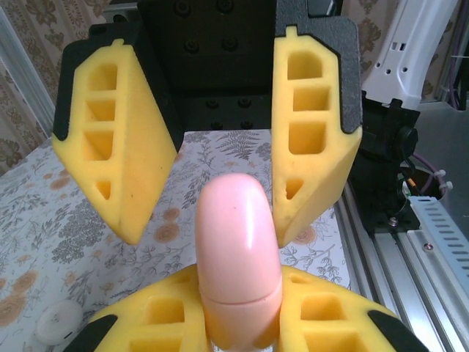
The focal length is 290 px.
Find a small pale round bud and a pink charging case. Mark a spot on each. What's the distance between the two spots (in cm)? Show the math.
Small pale round bud: pixel (59, 323), depth ≈ 31.8 cm
Pink charging case: pixel (238, 257), depth ≈ 6.1 cm
Difference in the image plane ≈ 24.9 cm
Depth difference = 31.8 − 6.1 = 25.7 cm
Distance = √(difference in the image plane² + depth difference²) = √(24.9² + 25.7²) = 35.8 cm
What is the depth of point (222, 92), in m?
0.14
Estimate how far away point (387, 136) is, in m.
0.36
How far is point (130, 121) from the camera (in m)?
0.09
